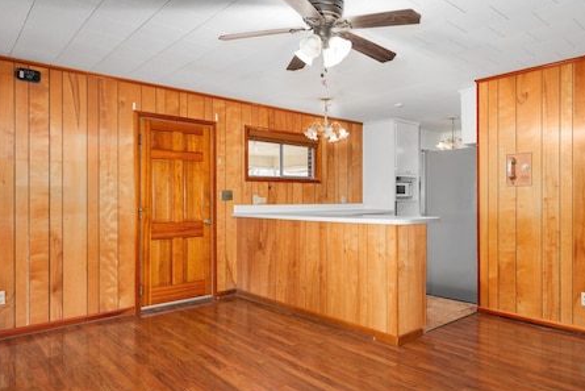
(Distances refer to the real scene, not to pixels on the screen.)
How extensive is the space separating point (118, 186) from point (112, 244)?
23.5 inches

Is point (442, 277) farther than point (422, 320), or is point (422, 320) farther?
point (442, 277)

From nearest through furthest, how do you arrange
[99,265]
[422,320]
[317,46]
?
[317,46], [422,320], [99,265]

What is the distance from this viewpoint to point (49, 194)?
13.1ft

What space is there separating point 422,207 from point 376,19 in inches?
127

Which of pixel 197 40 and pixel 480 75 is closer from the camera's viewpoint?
pixel 197 40

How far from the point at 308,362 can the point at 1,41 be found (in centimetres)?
343

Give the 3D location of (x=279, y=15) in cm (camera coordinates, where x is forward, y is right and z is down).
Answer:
(281, -8, -121)

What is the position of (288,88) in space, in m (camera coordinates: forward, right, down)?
(4.68, -0.03, -1.19)

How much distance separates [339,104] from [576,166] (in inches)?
113

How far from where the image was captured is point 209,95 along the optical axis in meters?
5.02

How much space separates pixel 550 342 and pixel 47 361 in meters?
3.97

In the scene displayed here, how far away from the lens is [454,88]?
4543 millimetres

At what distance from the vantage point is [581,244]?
3.49 metres

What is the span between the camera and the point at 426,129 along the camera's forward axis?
7473mm

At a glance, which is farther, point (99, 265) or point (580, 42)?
point (99, 265)

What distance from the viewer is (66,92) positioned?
4111mm

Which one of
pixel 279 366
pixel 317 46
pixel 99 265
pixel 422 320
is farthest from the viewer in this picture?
pixel 99 265

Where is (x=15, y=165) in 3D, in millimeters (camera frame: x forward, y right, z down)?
(3848, -2444, -264)

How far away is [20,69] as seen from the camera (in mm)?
3877

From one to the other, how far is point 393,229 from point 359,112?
300 centimetres

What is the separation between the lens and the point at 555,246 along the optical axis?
3.65 m

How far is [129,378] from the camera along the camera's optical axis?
2840 mm
